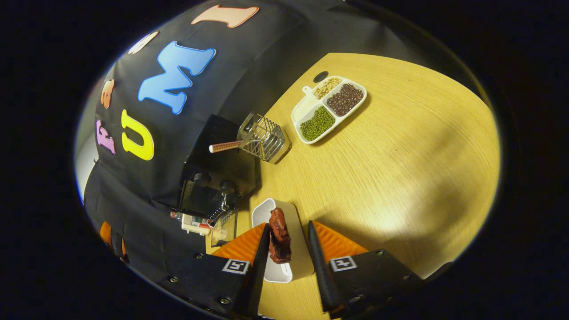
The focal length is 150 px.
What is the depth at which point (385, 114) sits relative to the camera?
0.154 m

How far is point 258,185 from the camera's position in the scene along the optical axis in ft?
1.177

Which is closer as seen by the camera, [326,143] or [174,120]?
[326,143]

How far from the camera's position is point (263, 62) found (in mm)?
379

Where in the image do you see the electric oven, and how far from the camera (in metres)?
[213, 186], 0.302 metres

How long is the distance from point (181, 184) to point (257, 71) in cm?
47.9

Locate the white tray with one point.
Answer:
[298, 249]

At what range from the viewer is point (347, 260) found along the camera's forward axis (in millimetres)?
62

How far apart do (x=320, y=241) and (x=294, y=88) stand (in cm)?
49.2

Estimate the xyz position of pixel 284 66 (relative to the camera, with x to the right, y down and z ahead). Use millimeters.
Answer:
(-5, -395, 401)

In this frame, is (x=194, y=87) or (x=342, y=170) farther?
(x=194, y=87)

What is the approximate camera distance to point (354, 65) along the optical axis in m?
0.234

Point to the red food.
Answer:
(279, 238)

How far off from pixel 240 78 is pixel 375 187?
54.1 cm

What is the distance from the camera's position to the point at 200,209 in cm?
42.2

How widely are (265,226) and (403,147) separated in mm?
188

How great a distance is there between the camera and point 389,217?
112mm

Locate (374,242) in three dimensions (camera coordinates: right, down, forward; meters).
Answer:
(0.099, 0.100, 0.110)

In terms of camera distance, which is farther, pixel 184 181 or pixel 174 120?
pixel 174 120

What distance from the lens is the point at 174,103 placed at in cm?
40.9
